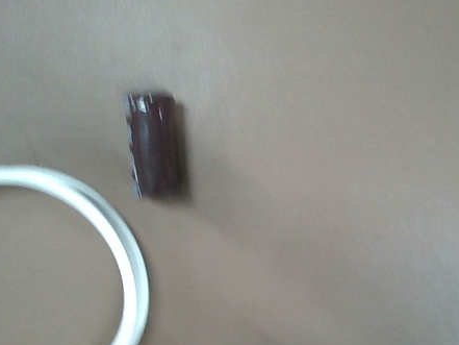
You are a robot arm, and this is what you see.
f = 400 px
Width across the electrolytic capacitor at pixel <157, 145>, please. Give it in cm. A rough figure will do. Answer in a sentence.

To grasp the electrolytic capacitor at pixel <157, 145>, the gripper must open about 3 cm.

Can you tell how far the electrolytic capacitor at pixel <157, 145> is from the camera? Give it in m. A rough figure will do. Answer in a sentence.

The electrolytic capacitor at pixel <157, 145> is at a depth of 0.24 m.

